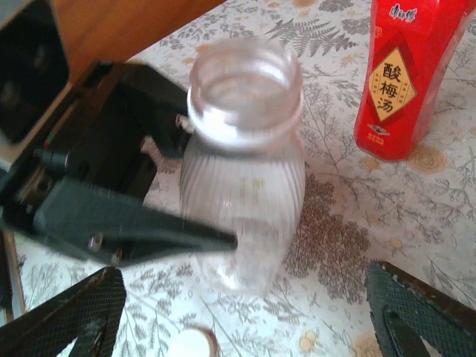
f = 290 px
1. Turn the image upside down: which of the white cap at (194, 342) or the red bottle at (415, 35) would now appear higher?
The white cap
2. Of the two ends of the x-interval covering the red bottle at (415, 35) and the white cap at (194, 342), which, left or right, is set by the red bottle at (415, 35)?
Right
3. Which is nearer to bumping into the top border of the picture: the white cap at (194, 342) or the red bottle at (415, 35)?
The red bottle
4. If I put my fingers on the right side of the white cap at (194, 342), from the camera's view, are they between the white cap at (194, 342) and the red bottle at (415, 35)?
Yes
